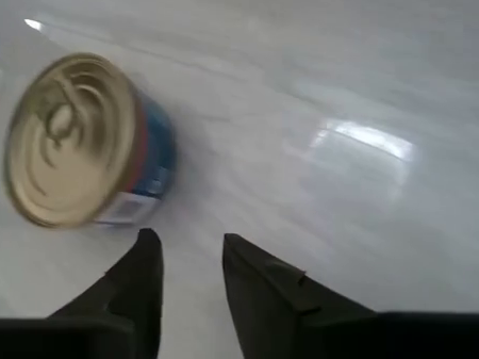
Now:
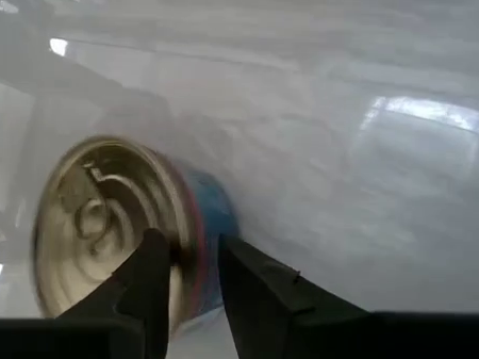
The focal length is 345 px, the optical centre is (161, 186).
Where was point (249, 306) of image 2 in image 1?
on the gripper
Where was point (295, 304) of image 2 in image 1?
on the gripper
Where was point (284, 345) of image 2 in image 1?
on the gripper
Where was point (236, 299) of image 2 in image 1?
on the gripper
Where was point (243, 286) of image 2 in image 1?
on the gripper
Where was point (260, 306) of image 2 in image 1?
on the gripper
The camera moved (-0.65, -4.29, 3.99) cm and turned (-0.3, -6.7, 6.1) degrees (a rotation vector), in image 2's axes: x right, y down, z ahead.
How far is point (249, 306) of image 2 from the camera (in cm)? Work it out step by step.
In image 1: it moves with the camera, so can't triangulate
Estimated depth ≈ 8.2 cm
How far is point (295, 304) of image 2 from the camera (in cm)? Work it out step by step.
In image 1: it moves with the camera, so can't triangulate
Estimated depth ≈ 6.3 cm
